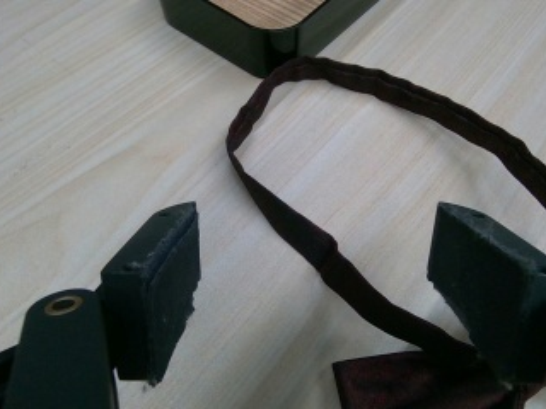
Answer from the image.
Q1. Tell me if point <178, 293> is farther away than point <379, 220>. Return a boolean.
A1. false

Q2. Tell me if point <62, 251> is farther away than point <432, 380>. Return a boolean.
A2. true

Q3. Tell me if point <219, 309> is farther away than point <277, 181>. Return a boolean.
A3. false

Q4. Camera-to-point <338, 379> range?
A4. Estimated at 0.127 m.

